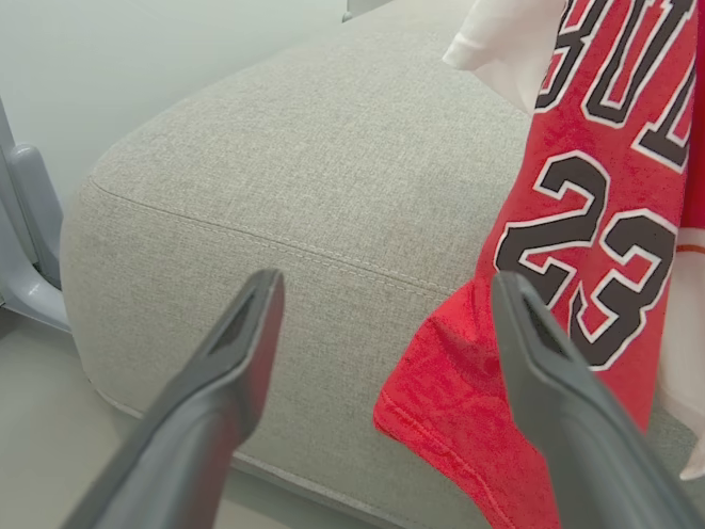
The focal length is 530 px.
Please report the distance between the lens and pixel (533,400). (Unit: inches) 3.3
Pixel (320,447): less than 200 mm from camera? no
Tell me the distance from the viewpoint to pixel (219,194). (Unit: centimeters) 38.2
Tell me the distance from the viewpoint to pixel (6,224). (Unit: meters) 0.623
